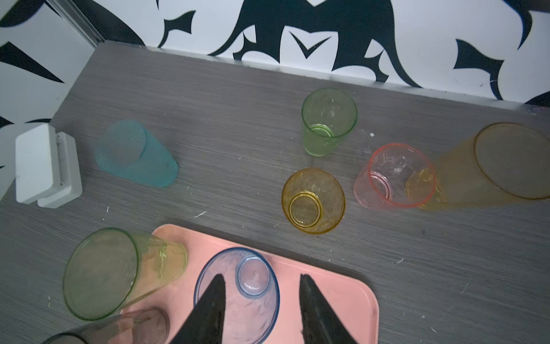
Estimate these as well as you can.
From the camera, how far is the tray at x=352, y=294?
around 29.4 centimetres
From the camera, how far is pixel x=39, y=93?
around 47.7 centimetres
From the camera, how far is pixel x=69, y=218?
around 37.7 centimetres
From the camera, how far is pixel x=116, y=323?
around 22.4 centimetres
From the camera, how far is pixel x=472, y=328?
around 27.3 centimetres
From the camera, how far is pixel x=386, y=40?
around 35.9 centimetres
